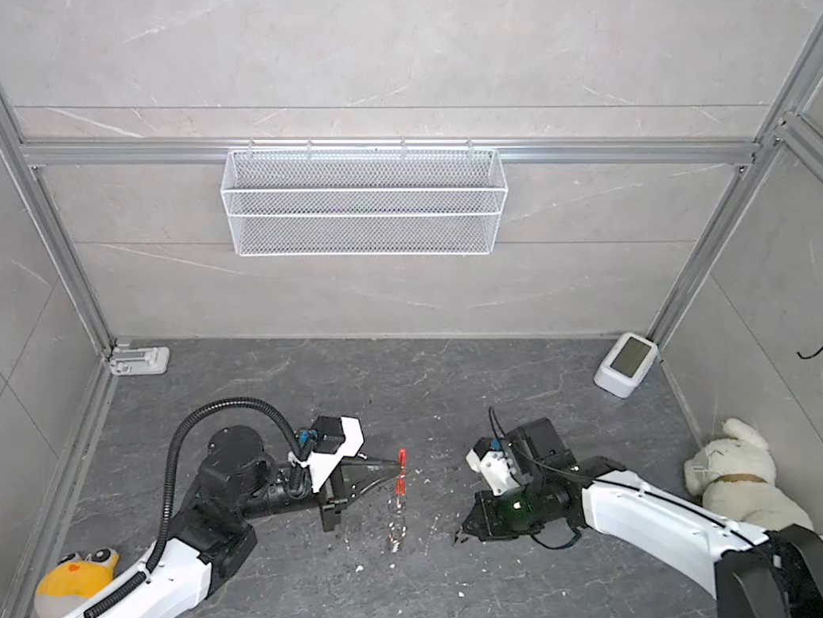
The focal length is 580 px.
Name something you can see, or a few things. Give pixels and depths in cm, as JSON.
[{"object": "white wire mesh basket", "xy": [456, 212], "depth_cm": 89.9}, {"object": "white digital clock device", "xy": [633, 356], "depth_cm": 114.9}]
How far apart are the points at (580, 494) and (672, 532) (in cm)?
11.5
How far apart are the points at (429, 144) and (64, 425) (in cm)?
86.2
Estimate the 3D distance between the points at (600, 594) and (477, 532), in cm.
25.5
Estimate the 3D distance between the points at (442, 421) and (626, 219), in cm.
49.9
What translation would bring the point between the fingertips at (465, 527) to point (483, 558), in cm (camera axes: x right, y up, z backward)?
3.4, -5.6, -2.8
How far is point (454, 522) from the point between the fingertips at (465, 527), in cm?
7.3
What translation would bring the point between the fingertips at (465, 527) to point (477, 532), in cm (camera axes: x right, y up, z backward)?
0.0, 1.5, 9.2
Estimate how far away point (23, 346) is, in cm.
98.8
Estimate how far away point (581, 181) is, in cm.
100.1
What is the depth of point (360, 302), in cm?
119.8
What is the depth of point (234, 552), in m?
0.60
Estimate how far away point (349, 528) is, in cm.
96.0
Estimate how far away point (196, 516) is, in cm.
62.2
